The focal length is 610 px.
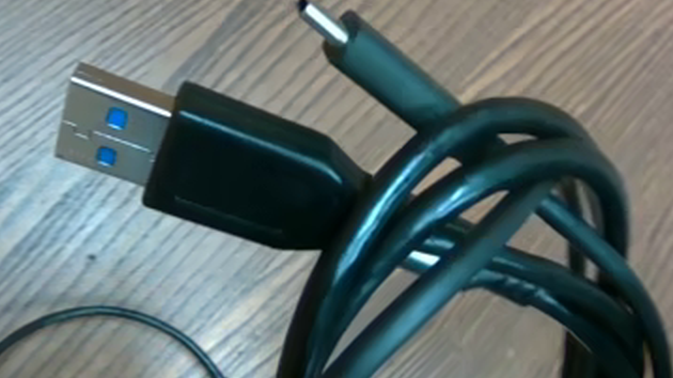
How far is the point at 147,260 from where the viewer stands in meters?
0.300

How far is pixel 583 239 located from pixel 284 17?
0.280 m

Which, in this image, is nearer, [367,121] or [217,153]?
[217,153]

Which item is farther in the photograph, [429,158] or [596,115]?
[596,115]

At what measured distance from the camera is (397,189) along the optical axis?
9.1cm

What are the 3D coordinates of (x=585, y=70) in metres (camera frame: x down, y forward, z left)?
(-0.079, 0.438, -0.168)

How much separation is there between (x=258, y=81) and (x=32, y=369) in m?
0.188

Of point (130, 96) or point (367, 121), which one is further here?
point (367, 121)

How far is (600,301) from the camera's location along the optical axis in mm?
109

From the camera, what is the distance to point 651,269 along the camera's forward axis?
16.95 inches

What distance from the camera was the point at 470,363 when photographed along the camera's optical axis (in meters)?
0.362

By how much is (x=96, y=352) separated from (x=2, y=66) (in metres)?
0.146

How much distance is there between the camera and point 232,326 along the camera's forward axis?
1.017 ft

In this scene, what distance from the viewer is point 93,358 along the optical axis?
0.280 meters

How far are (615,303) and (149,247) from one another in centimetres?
23.9

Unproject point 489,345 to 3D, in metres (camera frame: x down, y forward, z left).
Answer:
(0.094, 0.369, -0.092)

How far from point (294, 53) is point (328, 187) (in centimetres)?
26.9

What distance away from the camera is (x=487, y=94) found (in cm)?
40.3

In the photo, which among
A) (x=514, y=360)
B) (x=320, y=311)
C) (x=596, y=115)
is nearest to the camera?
(x=320, y=311)

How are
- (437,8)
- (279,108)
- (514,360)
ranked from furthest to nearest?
1. (437,8)
2. (514,360)
3. (279,108)

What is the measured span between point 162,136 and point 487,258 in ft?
0.171

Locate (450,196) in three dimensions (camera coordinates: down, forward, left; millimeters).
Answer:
(1, 92, -16)

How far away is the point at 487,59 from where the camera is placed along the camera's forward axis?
40.7cm
